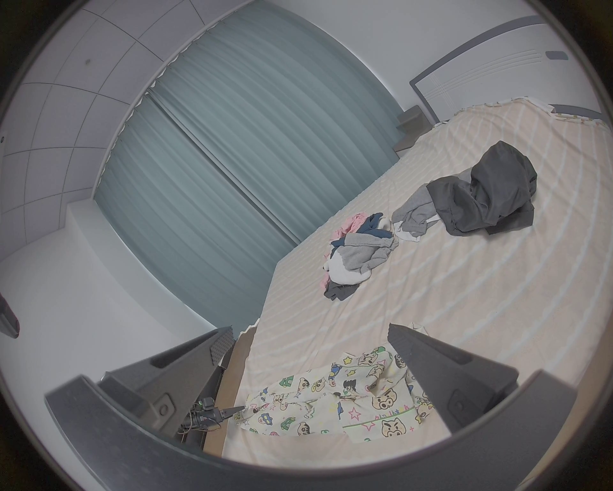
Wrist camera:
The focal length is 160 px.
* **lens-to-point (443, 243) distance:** 39 cm
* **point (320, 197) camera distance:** 148 cm
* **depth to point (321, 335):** 49 cm
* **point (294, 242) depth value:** 158 cm
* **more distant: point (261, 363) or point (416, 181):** point (416, 181)
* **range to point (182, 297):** 173 cm
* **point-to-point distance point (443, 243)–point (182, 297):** 246 cm
